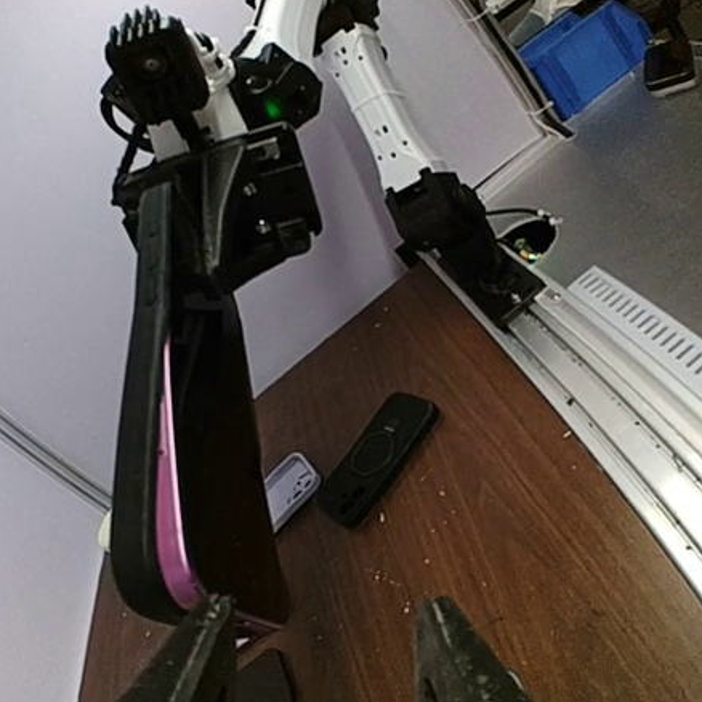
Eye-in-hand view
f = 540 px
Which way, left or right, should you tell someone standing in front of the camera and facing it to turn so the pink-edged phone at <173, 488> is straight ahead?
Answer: right
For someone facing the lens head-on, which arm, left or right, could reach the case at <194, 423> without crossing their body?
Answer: right
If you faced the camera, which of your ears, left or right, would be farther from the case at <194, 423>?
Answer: left
